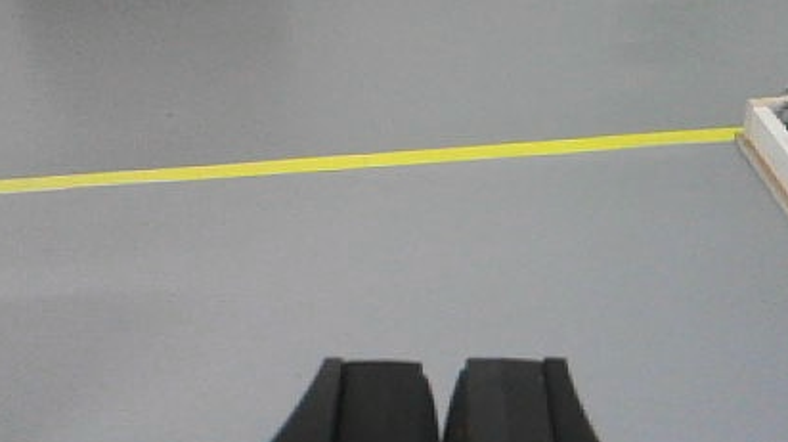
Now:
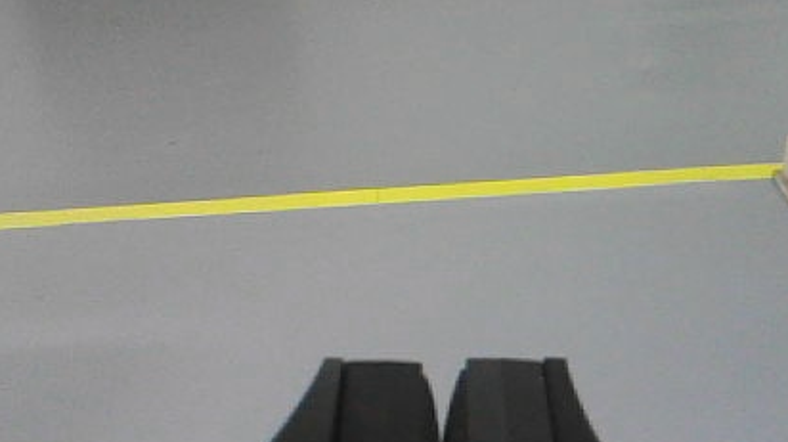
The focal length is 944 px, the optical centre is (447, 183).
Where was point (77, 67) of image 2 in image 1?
[75, 48]
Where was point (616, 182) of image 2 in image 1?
[589, 146]
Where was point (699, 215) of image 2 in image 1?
[665, 174]
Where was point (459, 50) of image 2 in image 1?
[442, 29]
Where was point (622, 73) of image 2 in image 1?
[596, 48]
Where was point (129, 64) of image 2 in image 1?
[125, 44]
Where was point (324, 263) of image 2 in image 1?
[315, 220]
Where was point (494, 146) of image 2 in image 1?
[475, 115]
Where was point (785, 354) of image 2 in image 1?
[740, 294]
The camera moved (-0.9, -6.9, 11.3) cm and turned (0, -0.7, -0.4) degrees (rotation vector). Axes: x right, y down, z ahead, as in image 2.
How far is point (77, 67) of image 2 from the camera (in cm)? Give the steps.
In image 1: (75, 48)
Lens distortion: small
Corrected for the turn = (75, 48) rotated by (0, 0.7, 0.4) degrees = (89, 46)
Parallax in y = 46 − 67 = -21 px
Pixels from centre = 46 − 183 = -137 px
Depth = (focal length × move down − pixels from centre × move ahead) ÷ parallax = (944 × (-6.9) − (-137) × 11.3) ÷ (-21) = (-6513.6 − (-1548.1)) ÷ (-21) = -4965.5 ÷ (-21) = 236.5 cm
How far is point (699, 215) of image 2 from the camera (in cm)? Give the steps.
In image 1: (665, 174)
Lens distortion: small
Corrected for the turn = (665, 174) rotated by (0, 0.7, 0.4) degrees = (677, 176)
Parallax in y = 176 − 215 = -39 px
Pixels from centre = 176 − 183 = -7 px
Depth = (focal length × move down − pixels from centre × move ahead) ÷ parallax = (944 × (-6.9) − (-7) × 11.3) ÷ (-39) = (-6513.6 − (-79.1)) ÷ (-39) = -6434.5 ÷ (-39) = 165.0 cm
